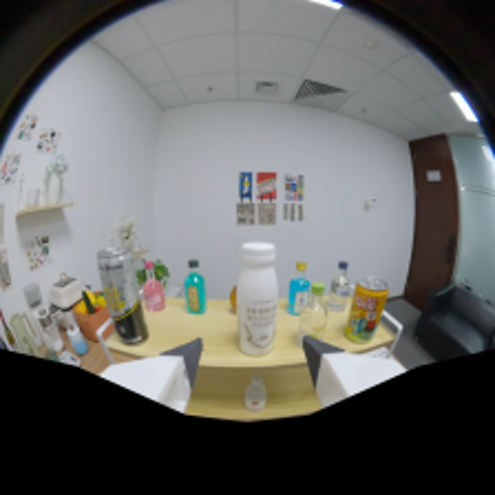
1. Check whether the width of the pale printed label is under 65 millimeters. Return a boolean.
true
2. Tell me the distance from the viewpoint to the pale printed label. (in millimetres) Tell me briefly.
It's 222 millimeters away.
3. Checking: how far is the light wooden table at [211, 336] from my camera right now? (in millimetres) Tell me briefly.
Roughly 274 millimeters from the viewpoint.
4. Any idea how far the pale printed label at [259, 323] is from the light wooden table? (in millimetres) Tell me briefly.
approx 99 millimeters
